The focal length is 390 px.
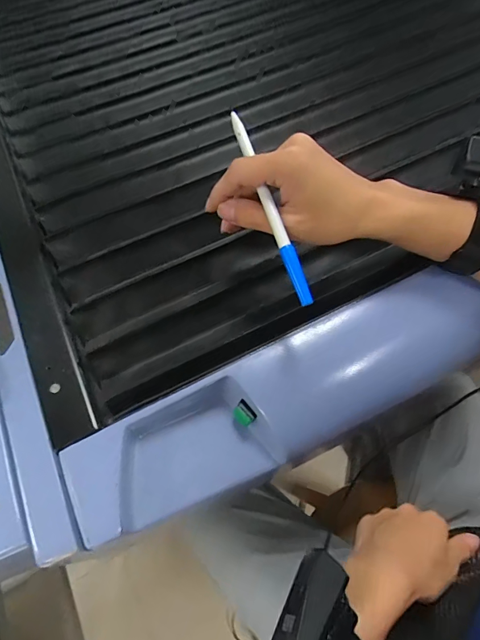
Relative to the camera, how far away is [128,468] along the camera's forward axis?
0.315 metres

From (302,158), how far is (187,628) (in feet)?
3.703

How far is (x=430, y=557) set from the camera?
0.330 metres

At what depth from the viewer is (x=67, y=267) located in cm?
39.3

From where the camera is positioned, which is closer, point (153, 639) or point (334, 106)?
point (334, 106)

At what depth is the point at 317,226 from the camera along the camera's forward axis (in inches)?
12.00

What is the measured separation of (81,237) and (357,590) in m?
0.411

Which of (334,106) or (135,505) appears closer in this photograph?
(135,505)

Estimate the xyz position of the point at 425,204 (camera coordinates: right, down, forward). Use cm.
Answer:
(14.7, -9.1, 31.1)

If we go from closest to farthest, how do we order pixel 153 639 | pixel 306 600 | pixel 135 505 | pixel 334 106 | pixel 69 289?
pixel 306 600 < pixel 135 505 < pixel 69 289 < pixel 334 106 < pixel 153 639

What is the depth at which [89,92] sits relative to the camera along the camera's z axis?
0.506 meters

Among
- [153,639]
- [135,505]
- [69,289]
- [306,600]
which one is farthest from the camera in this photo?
[153,639]

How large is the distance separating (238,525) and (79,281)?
0.330 m

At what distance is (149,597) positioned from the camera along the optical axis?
0.970 m

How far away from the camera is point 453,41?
0.508 m

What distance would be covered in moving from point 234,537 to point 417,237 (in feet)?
1.249

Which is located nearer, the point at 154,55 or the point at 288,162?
the point at 288,162

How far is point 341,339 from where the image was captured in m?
0.353

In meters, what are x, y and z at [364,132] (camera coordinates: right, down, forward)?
(0.151, -0.227, 0.476)

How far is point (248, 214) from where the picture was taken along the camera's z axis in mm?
315

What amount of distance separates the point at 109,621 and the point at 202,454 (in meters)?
0.899

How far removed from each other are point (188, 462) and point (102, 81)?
48.1 centimetres

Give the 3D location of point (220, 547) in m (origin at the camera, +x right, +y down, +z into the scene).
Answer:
(-0.023, 0.264, 0.456)
